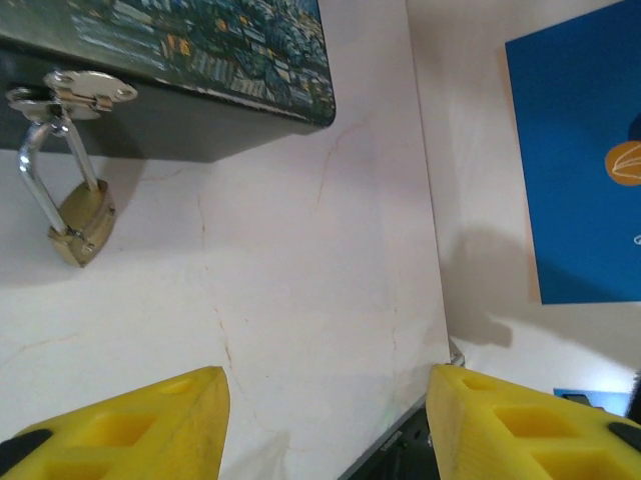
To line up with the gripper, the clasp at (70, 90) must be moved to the right in this image.
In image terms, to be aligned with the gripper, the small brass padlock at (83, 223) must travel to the right.
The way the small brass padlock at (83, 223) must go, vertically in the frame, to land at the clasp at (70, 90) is up.
